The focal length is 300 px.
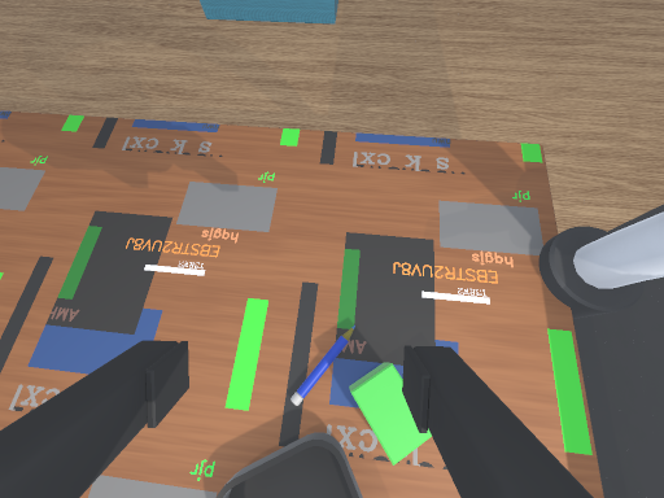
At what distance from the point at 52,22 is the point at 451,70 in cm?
219.6

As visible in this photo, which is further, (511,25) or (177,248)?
(511,25)

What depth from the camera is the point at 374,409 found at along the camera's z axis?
22.6 cm

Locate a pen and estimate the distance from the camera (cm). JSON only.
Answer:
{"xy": [322, 367], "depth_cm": 27.9}

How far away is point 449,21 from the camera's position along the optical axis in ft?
5.09

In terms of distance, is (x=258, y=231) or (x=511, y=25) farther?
(x=511, y=25)

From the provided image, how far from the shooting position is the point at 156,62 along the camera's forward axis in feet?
4.96

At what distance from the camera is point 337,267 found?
0.32m

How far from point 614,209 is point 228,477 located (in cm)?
151.7

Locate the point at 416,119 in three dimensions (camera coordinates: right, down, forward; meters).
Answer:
(0.382, -0.580, 1.328)

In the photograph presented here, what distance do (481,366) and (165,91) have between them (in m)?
1.74

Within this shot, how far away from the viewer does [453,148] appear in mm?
374

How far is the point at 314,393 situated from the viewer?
280mm

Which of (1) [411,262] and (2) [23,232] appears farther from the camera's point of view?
(2) [23,232]

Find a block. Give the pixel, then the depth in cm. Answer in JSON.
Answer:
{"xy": [388, 411], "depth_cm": 22.6}

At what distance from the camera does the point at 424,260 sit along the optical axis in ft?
1.06

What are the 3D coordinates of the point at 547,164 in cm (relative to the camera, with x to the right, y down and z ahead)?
(89.5, -35.2, 122.4)

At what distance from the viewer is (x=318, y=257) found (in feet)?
1.08

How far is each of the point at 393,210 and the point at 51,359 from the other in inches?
15.45
